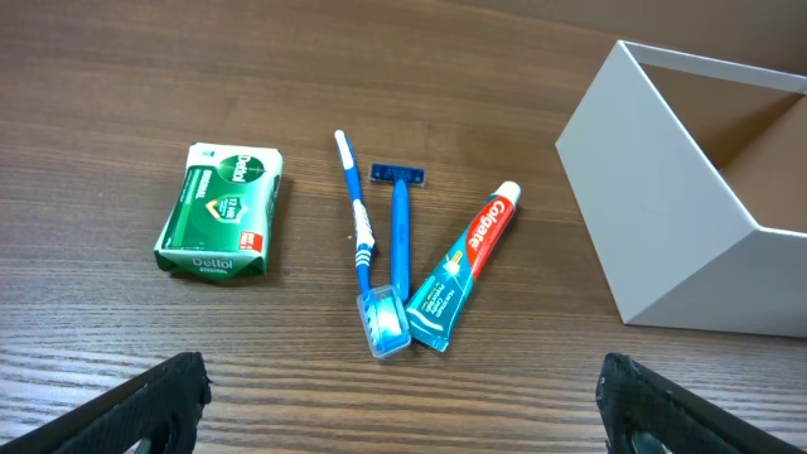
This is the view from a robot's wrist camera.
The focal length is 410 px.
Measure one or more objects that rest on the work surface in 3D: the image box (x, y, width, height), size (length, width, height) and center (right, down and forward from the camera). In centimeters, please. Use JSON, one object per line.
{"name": "green soap box", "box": [154, 143, 128, 137], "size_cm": [8.3, 5.6, 2.9], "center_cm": [-10.5, -0.8, 24.6]}
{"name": "red toothpaste tube", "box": [406, 182, 115, 170], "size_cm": [13.3, 2.9, 2.1], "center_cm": [4.2, 1.8, 26.5]}

